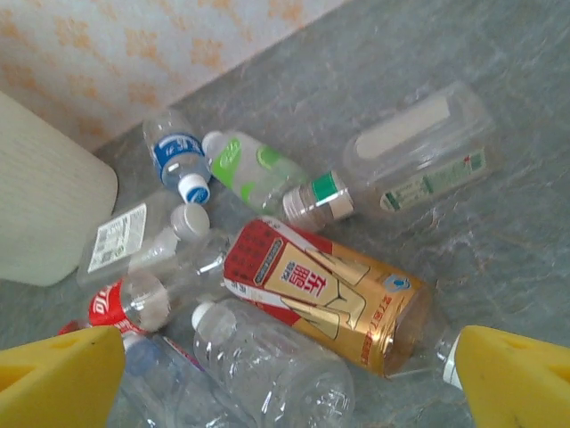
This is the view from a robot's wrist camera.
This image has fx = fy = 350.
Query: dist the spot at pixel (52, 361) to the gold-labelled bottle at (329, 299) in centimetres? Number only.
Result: 16.1
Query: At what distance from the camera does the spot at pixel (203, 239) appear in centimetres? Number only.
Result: 32.4
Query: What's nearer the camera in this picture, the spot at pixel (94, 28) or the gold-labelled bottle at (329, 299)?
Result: gold-labelled bottle at (329, 299)
